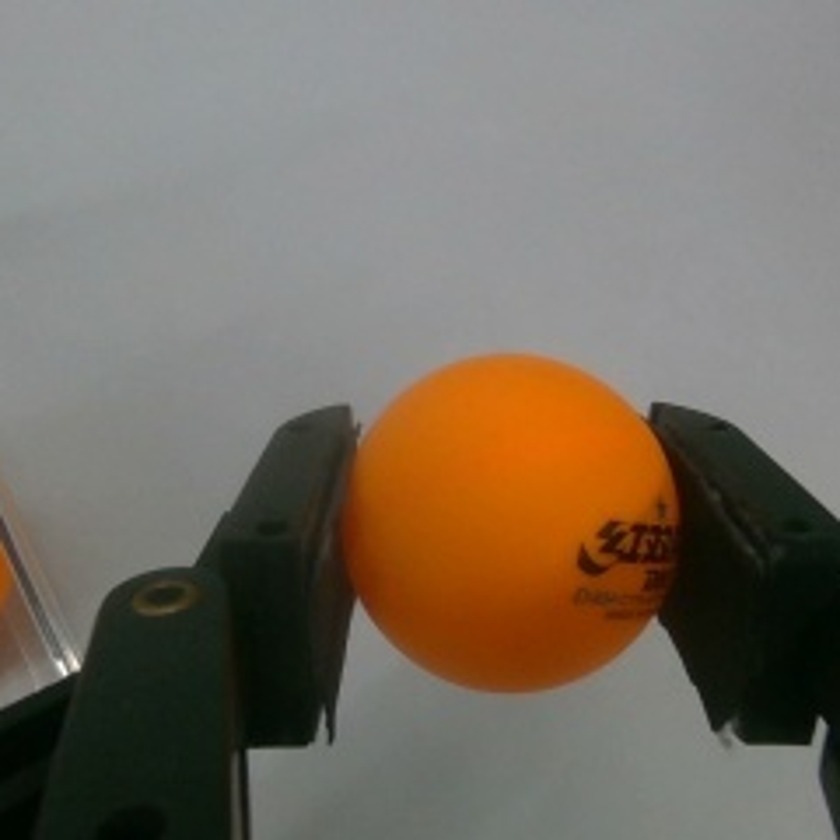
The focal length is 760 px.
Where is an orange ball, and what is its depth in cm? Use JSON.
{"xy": [512, 502], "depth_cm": 6.8}
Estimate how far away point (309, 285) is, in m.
0.238
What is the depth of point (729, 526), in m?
0.065
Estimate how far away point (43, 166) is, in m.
0.233
